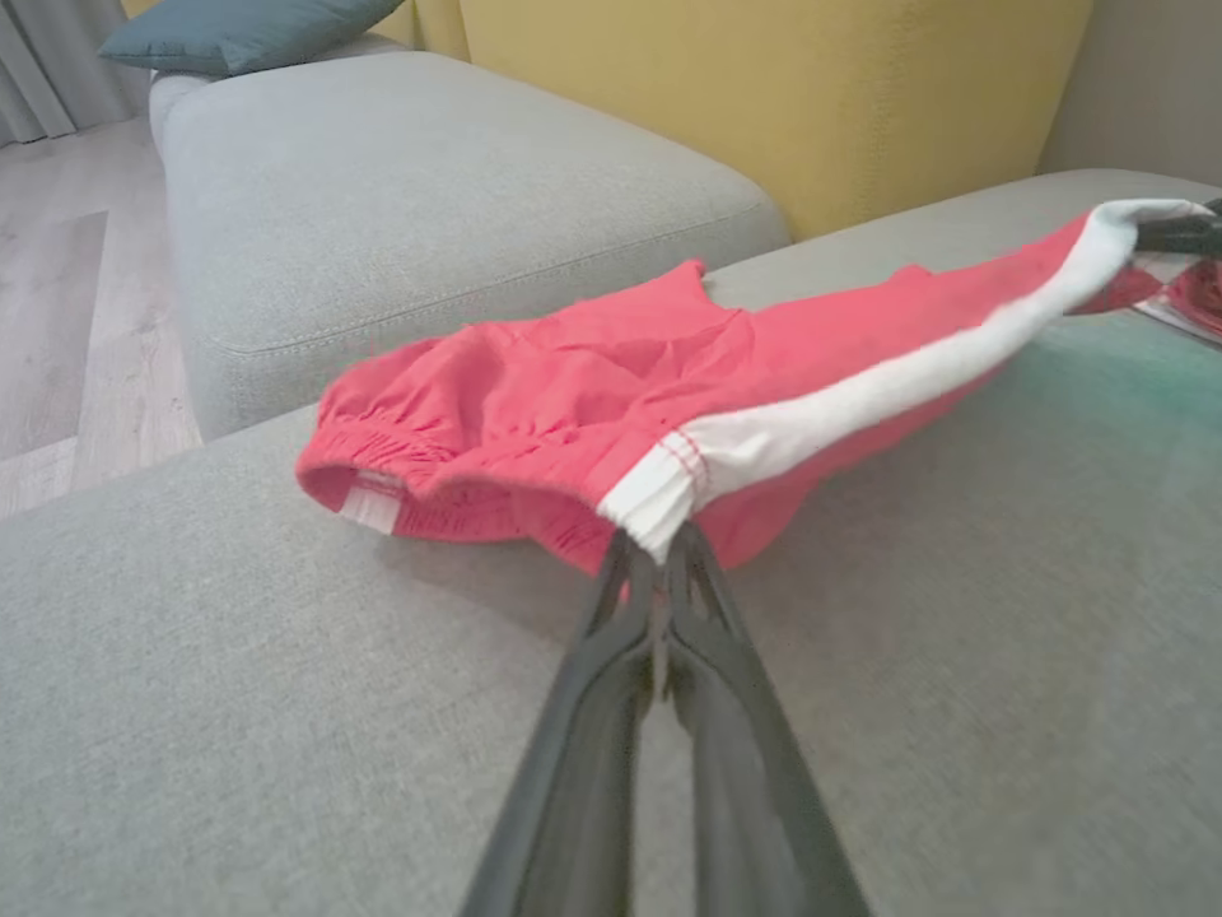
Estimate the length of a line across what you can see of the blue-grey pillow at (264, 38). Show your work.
Real size ≈ 51.1 cm
Edge pixels: (108, 38), (350, 38)
Apparent size = 350 - 108 = 242 px
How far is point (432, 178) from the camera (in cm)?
58.6
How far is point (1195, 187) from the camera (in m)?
0.54
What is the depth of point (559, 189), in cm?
57.4
